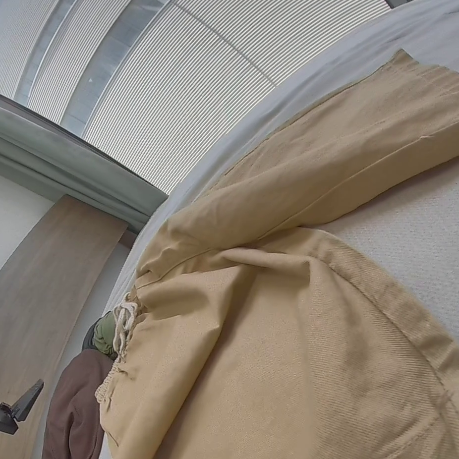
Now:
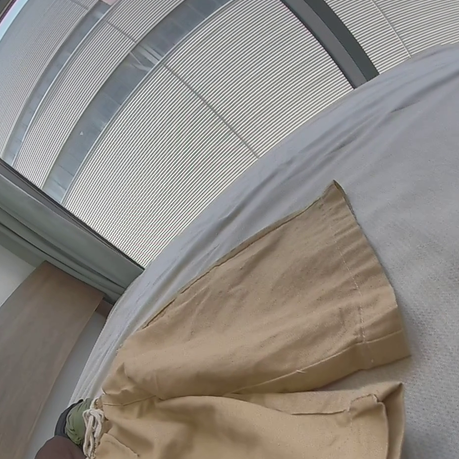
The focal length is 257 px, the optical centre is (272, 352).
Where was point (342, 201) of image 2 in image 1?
[413, 61]
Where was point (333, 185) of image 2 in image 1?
[400, 52]
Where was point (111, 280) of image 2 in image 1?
[136, 209]
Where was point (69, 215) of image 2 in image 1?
[89, 146]
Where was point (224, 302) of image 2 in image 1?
[287, 150]
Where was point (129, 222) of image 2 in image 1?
[153, 147]
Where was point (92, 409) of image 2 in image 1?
[123, 303]
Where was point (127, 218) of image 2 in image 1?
[150, 143]
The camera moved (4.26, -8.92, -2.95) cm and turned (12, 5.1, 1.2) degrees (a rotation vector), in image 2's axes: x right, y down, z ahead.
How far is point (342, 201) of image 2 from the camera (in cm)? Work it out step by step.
Same point in image 1: (413, 61)
Lens distortion: too large to triangulate
Depth ≈ 23.0 cm
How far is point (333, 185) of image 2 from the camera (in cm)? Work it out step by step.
Same point in image 1: (400, 52)
Lens distortion: too large to triangulate
Depth ≈ 24.7 cm
